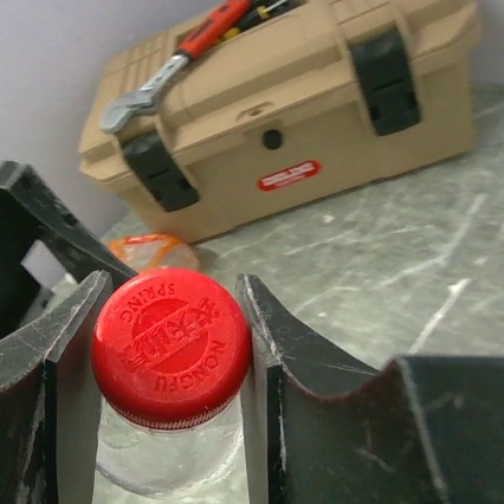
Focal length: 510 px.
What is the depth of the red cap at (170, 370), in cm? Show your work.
Physical span ≈ 3.1 cm
Edge pixels: (170, 269), (170, 428)
Span in pixels = 428 − 269 = 159 px
Depth = focal length × physical span ÷ span in pixels = 510 × 3.1 ÷ 159 = 9.9 cm
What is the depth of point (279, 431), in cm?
6.9
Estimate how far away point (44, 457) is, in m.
0.075
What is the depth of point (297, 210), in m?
0.671
